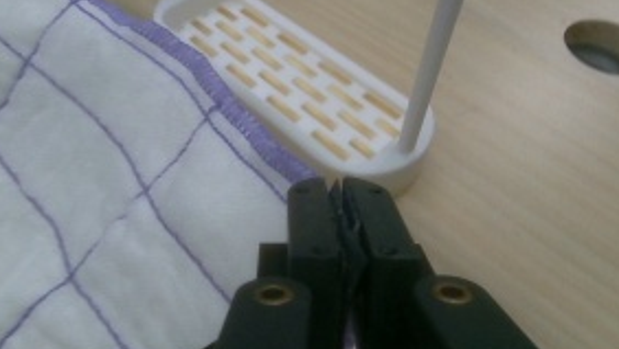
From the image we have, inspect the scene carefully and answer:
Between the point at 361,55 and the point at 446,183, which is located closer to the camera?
the point at 446,183

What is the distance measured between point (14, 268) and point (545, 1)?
33.5 centimetres

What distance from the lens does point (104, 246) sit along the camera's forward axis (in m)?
0.194

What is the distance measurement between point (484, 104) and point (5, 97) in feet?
0.788

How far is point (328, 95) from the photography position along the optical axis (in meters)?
0.241

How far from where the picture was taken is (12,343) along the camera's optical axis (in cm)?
17.4

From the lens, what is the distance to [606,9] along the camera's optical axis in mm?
310

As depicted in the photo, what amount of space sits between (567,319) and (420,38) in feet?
0.565

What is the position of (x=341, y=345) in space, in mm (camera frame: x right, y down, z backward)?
(5, 29, -81)

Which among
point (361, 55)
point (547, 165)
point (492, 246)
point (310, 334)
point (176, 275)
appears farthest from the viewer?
point (361, 55)

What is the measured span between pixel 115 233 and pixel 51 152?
5.4cm

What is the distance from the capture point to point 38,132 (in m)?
0.217

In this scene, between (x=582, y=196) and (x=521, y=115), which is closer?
(x=582, y=196)

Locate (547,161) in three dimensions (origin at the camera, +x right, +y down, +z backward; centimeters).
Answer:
(11.6, -0.6, -23.6)

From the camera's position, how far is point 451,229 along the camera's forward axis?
0.212m

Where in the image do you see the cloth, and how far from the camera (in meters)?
(12,229), 0.201 meters

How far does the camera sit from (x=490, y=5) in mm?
308

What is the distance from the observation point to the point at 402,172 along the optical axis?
0.203 metres
